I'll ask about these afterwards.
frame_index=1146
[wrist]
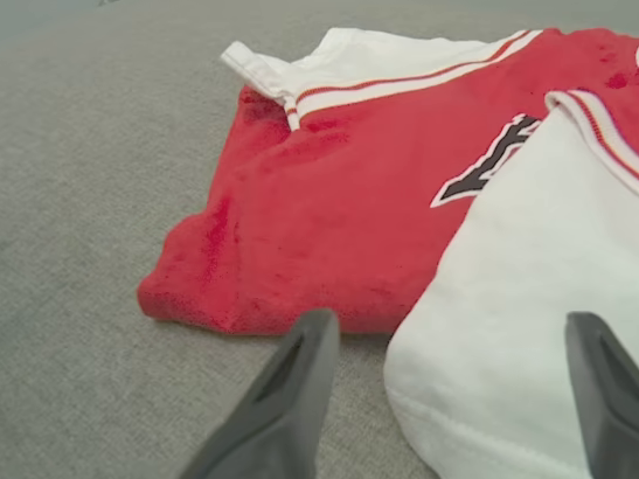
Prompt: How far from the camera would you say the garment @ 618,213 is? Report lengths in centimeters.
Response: The camera is 14.2 cm from the garment @ 618,213.

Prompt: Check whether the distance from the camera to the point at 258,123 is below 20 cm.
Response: no

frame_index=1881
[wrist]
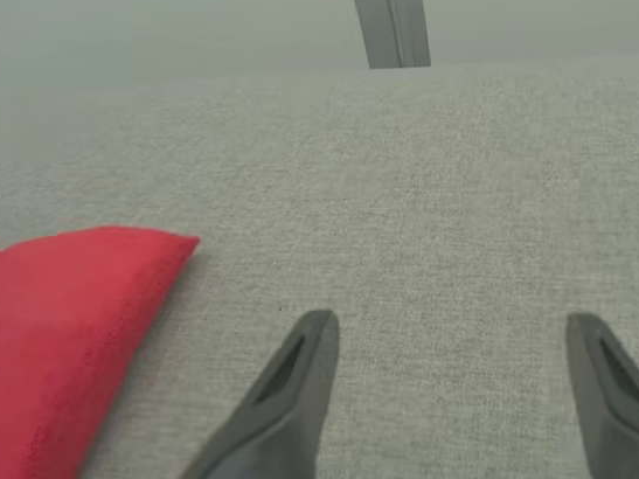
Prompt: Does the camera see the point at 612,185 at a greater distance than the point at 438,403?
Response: yes

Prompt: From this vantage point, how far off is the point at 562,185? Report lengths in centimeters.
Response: Depth: 23.1 cm.

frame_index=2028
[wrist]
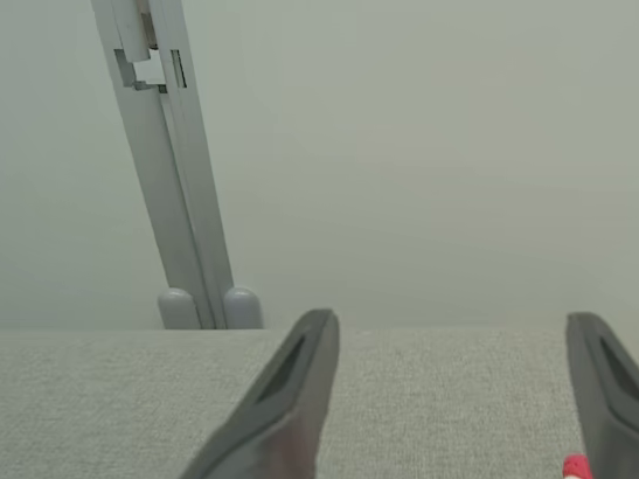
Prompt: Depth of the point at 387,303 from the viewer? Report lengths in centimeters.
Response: About 67.3 cm from the camera.

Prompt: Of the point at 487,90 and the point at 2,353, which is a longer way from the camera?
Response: The point at 487,90 is the farther one.

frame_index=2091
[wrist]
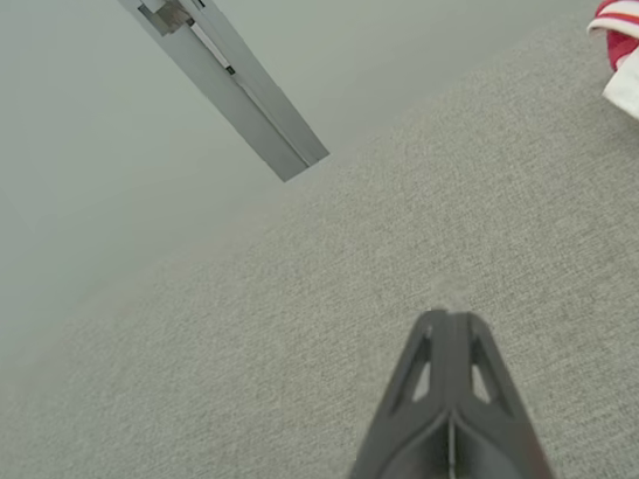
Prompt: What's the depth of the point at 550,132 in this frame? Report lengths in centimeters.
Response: 26.6 cm from the camera.

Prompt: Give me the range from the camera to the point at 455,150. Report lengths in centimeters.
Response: 31.4 cm from the camera.

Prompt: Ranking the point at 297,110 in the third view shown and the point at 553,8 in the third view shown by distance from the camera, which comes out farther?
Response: The point at 297,110 in the third view shown is further away.

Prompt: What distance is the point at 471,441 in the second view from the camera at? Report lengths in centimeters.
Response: 15.5 cm or so.

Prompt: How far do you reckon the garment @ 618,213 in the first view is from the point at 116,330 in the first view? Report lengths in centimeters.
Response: Looks like 17.4 cm.

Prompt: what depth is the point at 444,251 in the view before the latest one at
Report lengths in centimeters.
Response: The camera is 63.5 cm from the point at 444,251 in the view before the latest one.

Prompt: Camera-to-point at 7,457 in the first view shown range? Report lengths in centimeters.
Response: The camera is 19.3 cm from the point at 7,457 in the first view shown.

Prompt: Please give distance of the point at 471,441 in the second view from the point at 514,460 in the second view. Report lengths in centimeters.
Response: Around 1.3 cm.

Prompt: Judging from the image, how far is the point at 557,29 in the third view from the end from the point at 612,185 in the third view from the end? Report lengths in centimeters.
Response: Roughly 44.8 cm.

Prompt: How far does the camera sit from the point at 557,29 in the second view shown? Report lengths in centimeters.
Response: About 59.9 cm from the camera.

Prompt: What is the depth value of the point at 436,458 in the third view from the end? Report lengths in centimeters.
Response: 15.5 cm or so.

